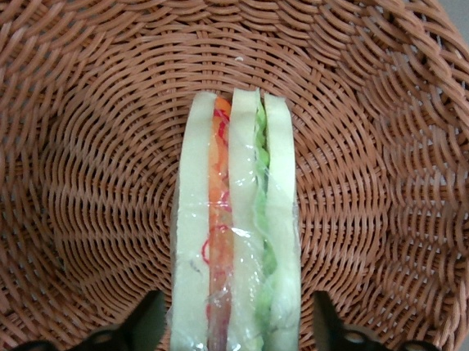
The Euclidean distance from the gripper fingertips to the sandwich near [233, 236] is 6.0 cm.
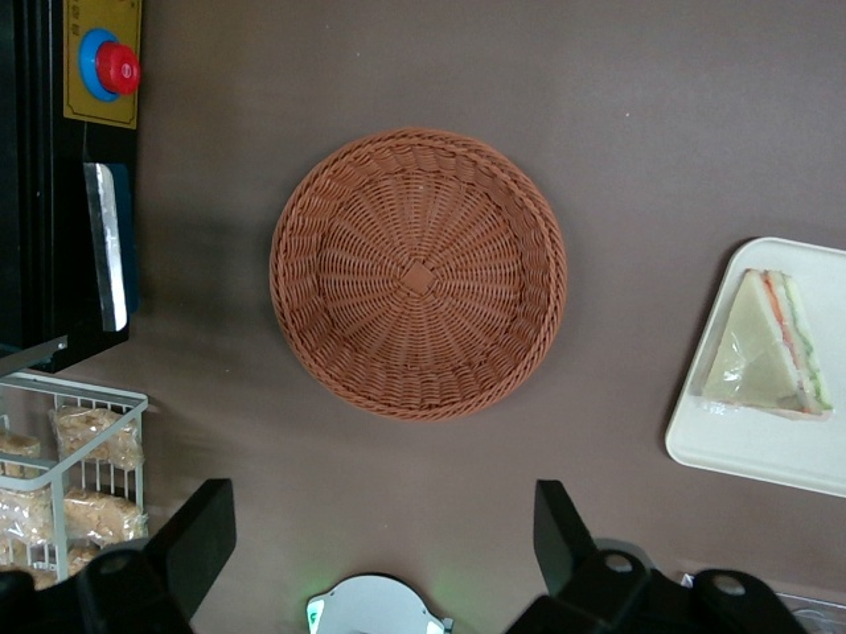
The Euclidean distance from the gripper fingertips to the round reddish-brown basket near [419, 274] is 39.2 cm.
